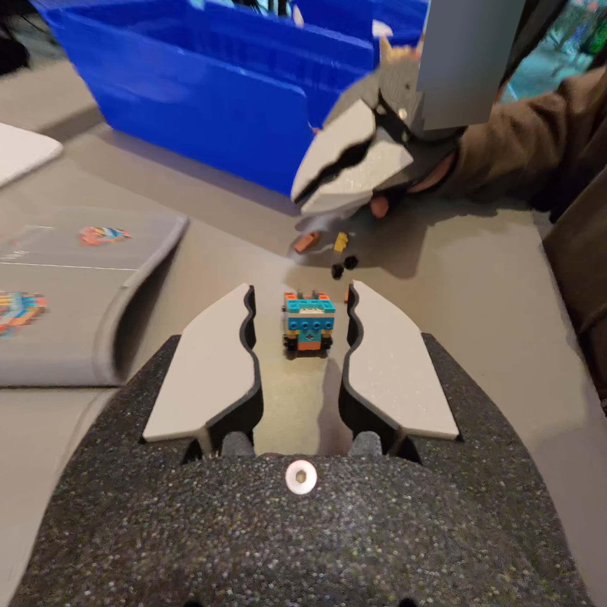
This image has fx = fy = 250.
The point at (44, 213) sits 9.1 in from the camera.
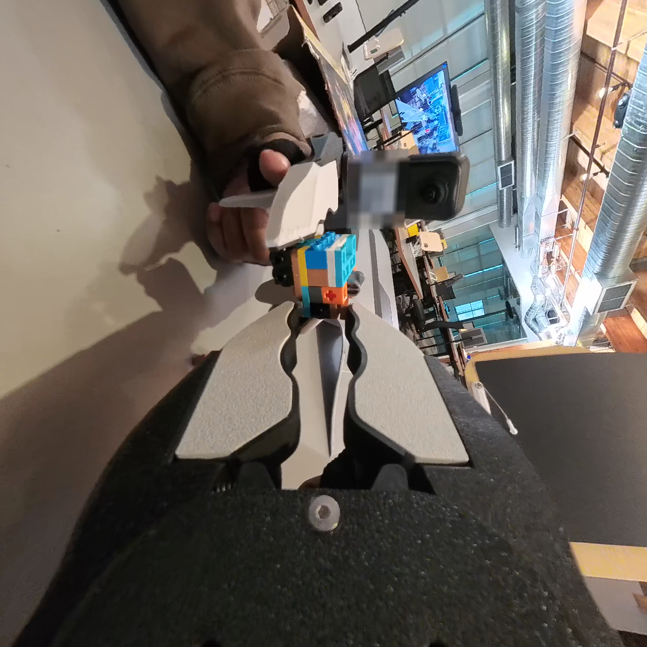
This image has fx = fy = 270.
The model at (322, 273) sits 4.7 in from the camera.
